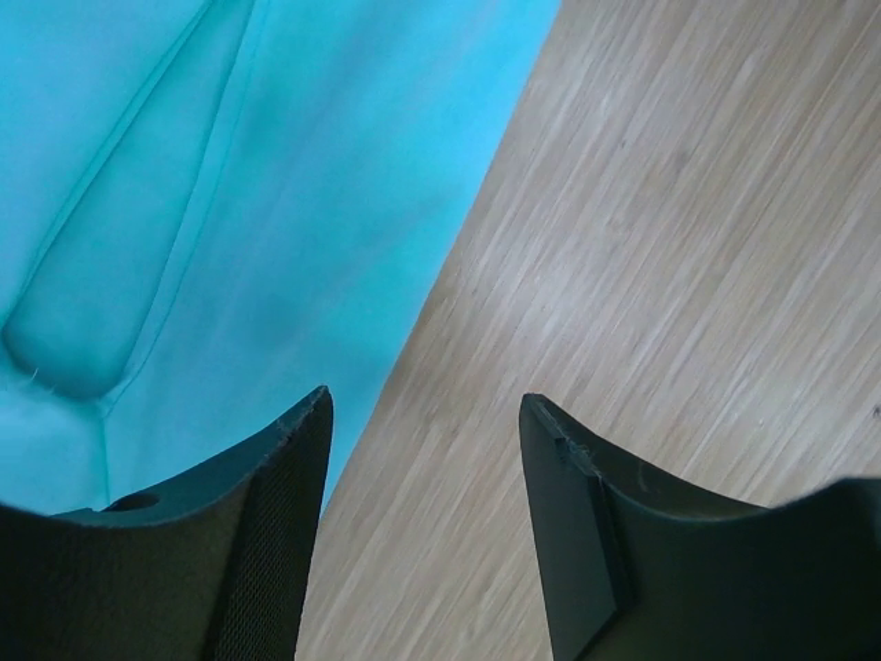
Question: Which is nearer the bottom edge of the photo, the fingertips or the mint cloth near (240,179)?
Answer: The fingertips are nearer the bottom of the photo than the mint cloth near (240,179).

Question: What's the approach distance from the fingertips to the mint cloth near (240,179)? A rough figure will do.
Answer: Still 8 centimetres.

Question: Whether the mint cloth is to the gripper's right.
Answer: No

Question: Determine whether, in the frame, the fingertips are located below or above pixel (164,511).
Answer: The fingertips appear above pixel (164,511) in the frame.

